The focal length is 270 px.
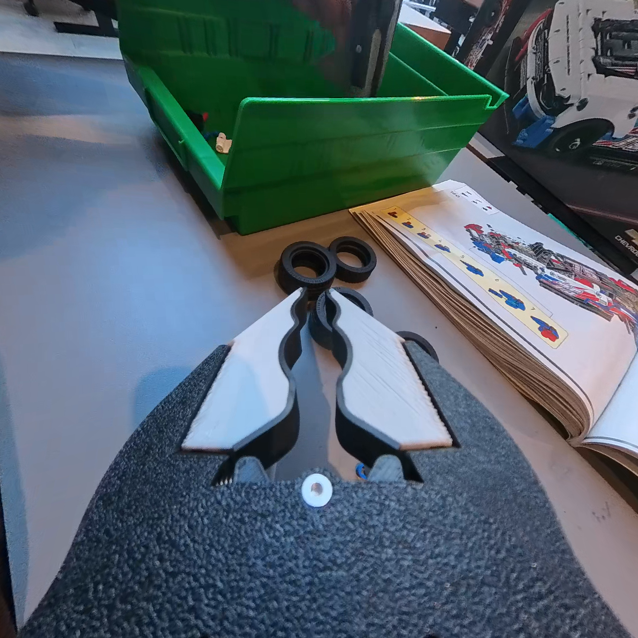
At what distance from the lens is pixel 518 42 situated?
0.402 metres

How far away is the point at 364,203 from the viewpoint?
0.938 feet

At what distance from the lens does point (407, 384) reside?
80 millimetres

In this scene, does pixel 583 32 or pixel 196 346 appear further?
pixel 583 32

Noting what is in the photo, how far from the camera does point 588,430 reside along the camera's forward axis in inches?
7.19

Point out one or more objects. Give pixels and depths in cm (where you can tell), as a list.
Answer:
- bin [345,138]: 19.1 cm
- black tyre [321,322]
- open instruction booklet [517,293]: 22.3 cm

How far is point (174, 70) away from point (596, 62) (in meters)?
0.515

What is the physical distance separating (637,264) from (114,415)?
59.7 centimetres

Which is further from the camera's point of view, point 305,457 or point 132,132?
point 132,132

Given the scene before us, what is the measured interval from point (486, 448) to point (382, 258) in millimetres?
212

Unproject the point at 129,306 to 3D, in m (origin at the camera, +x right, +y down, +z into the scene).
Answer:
(-0.123, -0.008, 0.174)

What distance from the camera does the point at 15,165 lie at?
20.9 cm

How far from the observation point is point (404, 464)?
0.062 meters

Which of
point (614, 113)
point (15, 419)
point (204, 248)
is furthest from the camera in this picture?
point (614, 113)

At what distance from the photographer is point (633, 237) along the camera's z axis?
361mm

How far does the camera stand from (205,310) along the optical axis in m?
0.185

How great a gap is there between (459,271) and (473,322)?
4.5 centimetres

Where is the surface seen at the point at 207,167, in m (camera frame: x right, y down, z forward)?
(-0.076, -0.103, 0.183)
